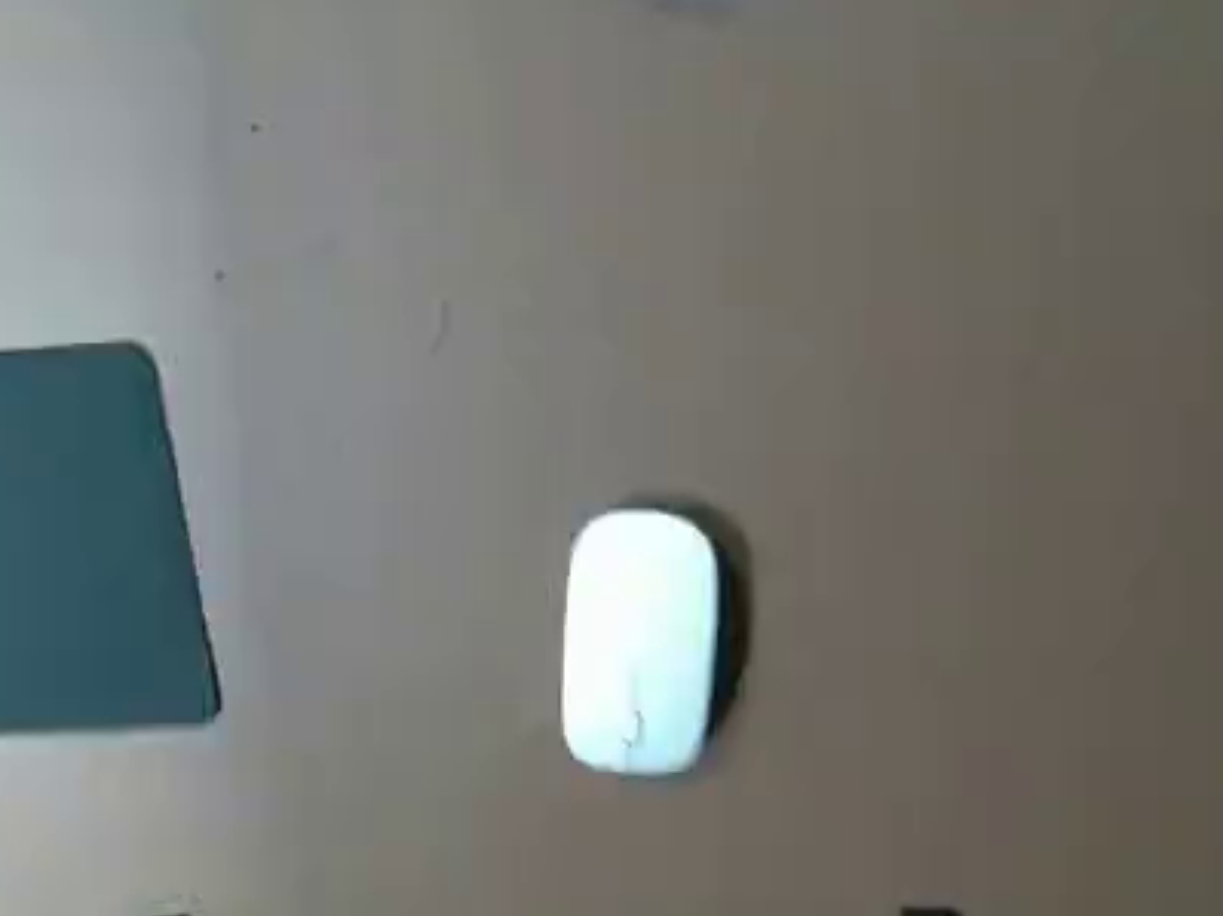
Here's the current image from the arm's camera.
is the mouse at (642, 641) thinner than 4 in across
yes

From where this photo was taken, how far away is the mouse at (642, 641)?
I'd say 18.0 in.

